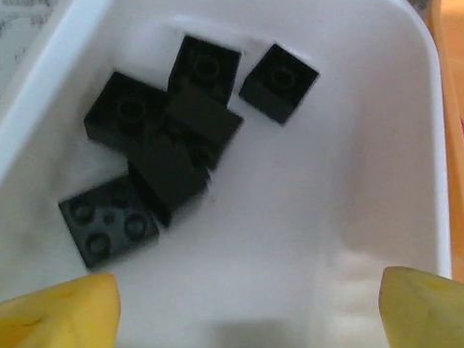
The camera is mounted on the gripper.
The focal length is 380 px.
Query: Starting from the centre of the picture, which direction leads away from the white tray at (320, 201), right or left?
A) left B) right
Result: A) left
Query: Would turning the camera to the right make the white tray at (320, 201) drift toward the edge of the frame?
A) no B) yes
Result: A) no
